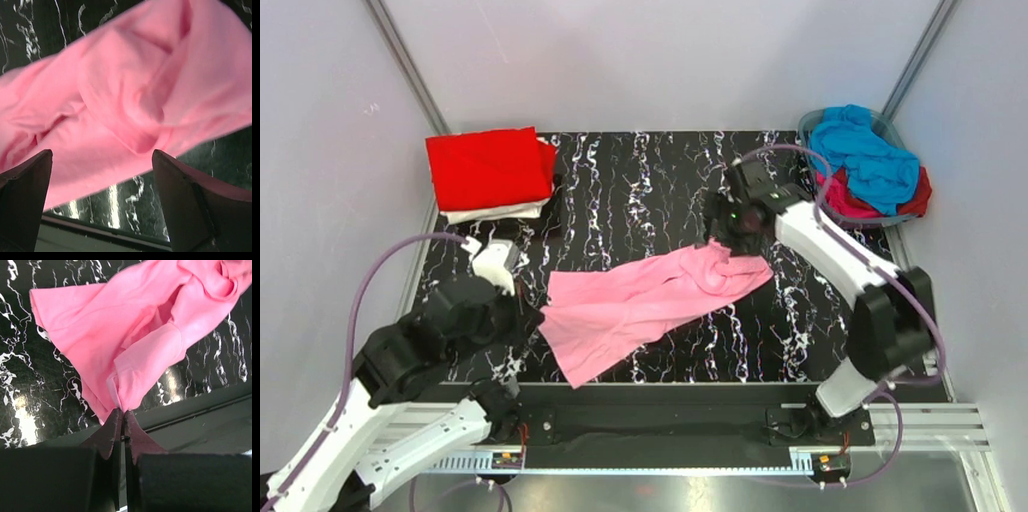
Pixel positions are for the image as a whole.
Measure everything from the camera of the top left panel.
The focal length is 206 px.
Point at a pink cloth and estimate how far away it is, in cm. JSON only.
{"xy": [107, 100], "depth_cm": 23.5}
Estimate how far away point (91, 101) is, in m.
0.240
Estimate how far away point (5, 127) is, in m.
0.317
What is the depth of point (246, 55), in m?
0.163
